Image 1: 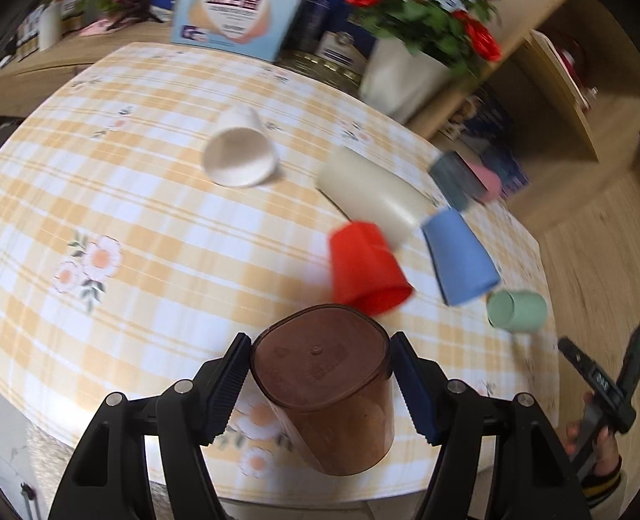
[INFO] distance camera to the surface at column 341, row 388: 89 mm
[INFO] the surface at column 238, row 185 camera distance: 231 mm
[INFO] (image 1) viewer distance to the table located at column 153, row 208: 186 mm
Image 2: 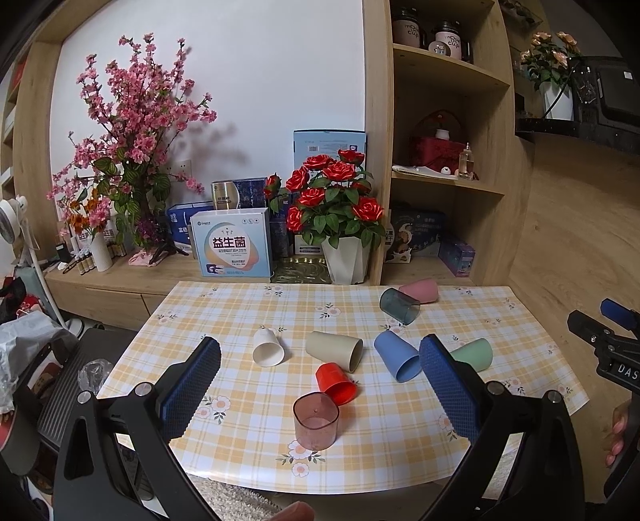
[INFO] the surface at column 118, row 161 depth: 678 mm
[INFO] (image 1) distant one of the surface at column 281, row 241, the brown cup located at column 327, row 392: the surface at column 281, row 241
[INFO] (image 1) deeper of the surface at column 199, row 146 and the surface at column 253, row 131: the surface at column 199, row 146
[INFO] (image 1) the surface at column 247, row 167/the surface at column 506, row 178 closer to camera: the surface at column 247, row 167
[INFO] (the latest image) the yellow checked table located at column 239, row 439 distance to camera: 327 mm
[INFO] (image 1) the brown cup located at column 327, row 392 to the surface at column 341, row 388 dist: 6 mm
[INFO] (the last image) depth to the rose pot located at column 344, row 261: 757 mm
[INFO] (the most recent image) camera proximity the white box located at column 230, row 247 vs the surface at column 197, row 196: the white box located at column 230, row 247
